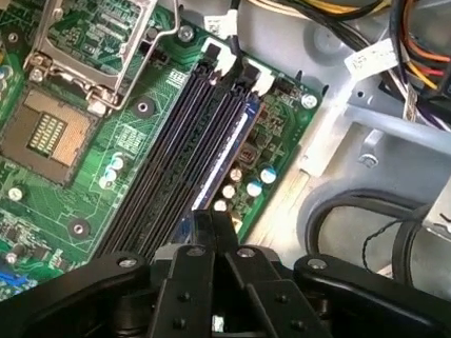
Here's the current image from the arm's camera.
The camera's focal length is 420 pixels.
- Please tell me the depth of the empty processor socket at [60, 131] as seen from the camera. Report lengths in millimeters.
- 217 millimeters
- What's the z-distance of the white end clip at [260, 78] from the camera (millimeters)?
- 196 millimeters
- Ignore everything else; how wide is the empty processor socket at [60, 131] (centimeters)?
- 4.0 centimeters
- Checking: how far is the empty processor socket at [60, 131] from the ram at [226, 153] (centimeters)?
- 8.6 centimeters
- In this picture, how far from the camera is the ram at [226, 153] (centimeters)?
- 20.4 centimeters
